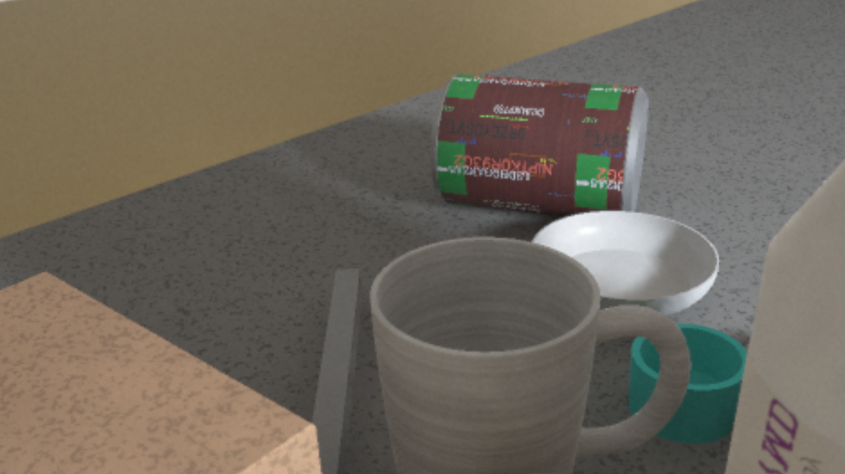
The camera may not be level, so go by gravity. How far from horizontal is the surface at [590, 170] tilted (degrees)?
About 83 degrees
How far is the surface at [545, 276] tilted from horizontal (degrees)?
About 88 degrees
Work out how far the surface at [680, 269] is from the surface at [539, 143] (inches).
About 3.8 inches
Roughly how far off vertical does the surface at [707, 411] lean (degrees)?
About 2 degrees
